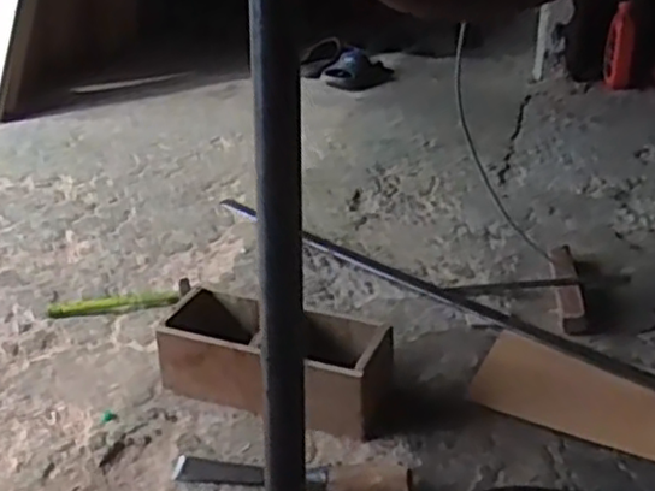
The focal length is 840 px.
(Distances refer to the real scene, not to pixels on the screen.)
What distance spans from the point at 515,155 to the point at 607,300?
665mm

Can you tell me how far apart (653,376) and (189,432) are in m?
0.62

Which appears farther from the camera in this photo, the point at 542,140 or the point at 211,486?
the point at 542,140

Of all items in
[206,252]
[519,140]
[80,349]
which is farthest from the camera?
[519,140]

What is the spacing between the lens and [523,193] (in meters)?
1.73

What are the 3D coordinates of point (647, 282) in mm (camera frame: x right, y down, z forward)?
(514, 59, 1366)

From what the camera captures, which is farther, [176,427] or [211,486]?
[176,427]

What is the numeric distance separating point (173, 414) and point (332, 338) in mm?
237

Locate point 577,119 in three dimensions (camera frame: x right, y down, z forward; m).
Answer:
(0.622, -0.314, 2.109)

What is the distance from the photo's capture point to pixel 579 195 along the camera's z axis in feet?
5.67

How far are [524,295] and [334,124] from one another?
85.7 cm

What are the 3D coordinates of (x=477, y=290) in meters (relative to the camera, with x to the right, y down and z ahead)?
(0.237, 0.072, 1.336)

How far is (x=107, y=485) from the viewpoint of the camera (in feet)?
3.33

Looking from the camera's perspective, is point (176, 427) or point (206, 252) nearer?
point (176, 427)

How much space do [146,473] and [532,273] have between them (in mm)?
724

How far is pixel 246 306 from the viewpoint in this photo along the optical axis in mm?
1176

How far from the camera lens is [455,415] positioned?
108.1 cm

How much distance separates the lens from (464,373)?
1.16 m

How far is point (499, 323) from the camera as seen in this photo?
49.63 inches

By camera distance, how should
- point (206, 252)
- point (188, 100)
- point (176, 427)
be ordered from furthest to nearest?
point (188, 100) → point (206, 252) → point (176, 427)

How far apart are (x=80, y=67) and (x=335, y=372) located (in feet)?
5.19

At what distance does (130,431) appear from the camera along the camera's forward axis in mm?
1087

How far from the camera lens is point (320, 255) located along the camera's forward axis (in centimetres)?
146.5
